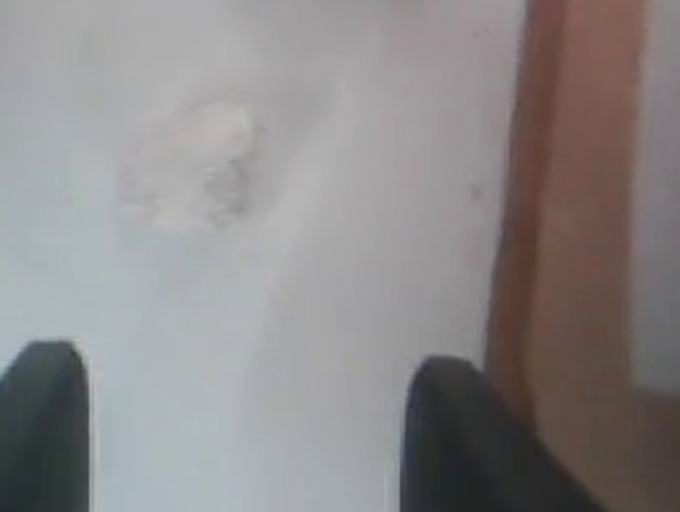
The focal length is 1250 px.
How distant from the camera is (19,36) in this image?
16.1 centimetres

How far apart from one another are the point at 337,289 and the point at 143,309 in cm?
2.6

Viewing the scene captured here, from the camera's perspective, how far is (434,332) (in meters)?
0.17

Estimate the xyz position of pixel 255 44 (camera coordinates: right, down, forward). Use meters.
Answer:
(-0.011, -0.028, 0.167)

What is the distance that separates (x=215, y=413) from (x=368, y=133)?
42mm

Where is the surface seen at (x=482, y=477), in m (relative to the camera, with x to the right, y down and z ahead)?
(0.011, 0.017, 0.100)

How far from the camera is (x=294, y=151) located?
0.17m

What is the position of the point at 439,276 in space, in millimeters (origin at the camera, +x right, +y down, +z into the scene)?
(13, 3, 170)

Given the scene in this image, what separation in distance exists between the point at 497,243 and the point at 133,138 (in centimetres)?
5.1

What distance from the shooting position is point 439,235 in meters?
0.17

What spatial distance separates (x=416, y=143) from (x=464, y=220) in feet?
0.04

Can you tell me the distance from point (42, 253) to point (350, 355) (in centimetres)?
4.2

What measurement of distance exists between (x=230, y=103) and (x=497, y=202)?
1.53 inches

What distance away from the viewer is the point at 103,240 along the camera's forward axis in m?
0.16

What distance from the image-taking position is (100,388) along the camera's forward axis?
0.16m

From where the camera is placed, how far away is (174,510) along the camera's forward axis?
0.527 ft

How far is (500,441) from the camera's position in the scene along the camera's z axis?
0.345ft

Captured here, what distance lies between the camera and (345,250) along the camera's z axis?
0.550ft
